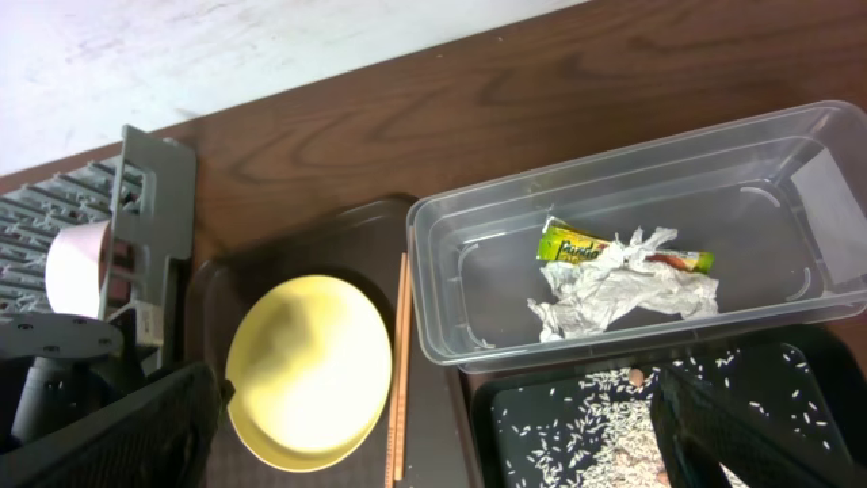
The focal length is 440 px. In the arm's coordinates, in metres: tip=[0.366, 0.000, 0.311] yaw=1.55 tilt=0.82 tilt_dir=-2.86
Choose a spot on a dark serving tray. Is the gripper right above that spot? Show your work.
Dark serving tray: pixel (350, 248)
Where the gripper would land: (542, 401)
Error right in the picture ≈ -0.190 m
Error up in the picture ≈ 0.154 m
Picture right, in the arm's axes = (cos(yaw), sin(yaw)) = (cos(1.55), sin(1.55)) = (0.021, 1.000)
Picture up, in the arm's axes = (-sin(yaw), cos(yaw)) = (-1.000, 0.021)
Move = error right × picture right + error up × picture up = -0.190 × (0.021, 1.000) + 0.154 × (-1.000, 0.021) = (-0.158, -0.187) m
Goal = tip + move = (0.366, 0.000) + (-0.158, -0.187) = (0.208, -0.187) m
Length of the move = √((-0.158)² + (-0.187)²) = 0.245 m
Lined up (within 0.02 m)? 0.245 ≥ 0.02, so no
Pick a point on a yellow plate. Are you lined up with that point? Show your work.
Yellow plate: pixel (308, 366)
Where the gripper would land: (542, 401)
Error right in the picture ≈ -0.230 m
Error up in the picture ≈ 0.031 m
Picture right, in the arm's axes = (cos(yaw), sin(yaw)) = (cos(1.55), sin(1.55)) = (0.021, 1.000)
Picture up, in the arm's axes = (-sin(yaw), cos(yaw)) = (-1.000, 0.021)
Move = error right × picture right + error up × picture up = -0.230 × (0.021, 1.000) + 0.031 × (-1.000, 0.021) = (-0.036, -0.229) m
Goal = tip + move = (0.366, 0.000) + (-0.036, -0.229) = (0.330, -0.229) m
Length of the move = √((-0.036)² + (-0.229)²) = 0.232 m
Lined up (within 0.02 m)? 0.232 ≥ 0.02, so no
